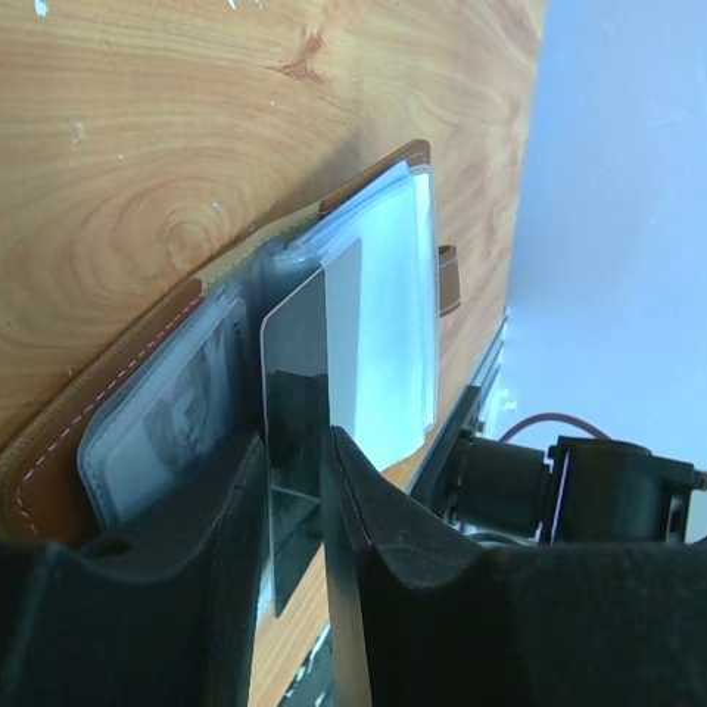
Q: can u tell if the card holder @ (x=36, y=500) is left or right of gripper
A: left
